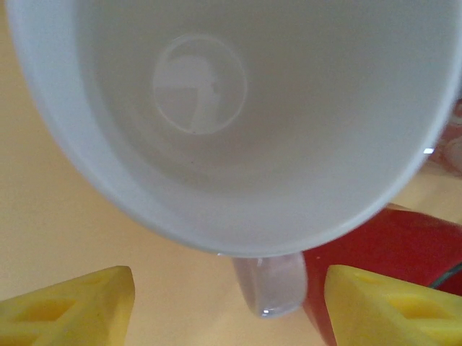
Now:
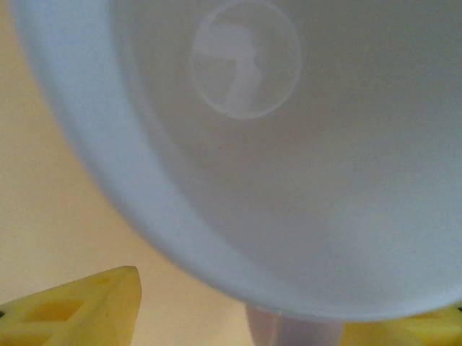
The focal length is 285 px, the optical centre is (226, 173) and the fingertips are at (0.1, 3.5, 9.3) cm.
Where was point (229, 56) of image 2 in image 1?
[189, 85]
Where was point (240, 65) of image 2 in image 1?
[199, 91]
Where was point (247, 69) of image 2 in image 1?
[206, 93]
